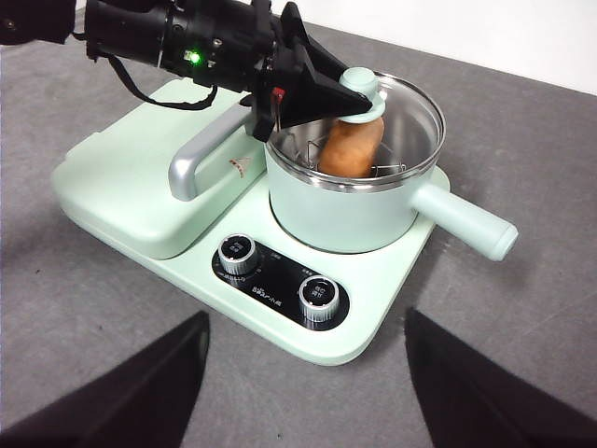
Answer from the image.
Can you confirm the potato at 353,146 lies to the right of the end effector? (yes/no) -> Yes
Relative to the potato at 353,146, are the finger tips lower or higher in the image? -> Lower
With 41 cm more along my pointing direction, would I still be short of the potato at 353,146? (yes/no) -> No
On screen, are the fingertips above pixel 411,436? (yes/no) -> Yes
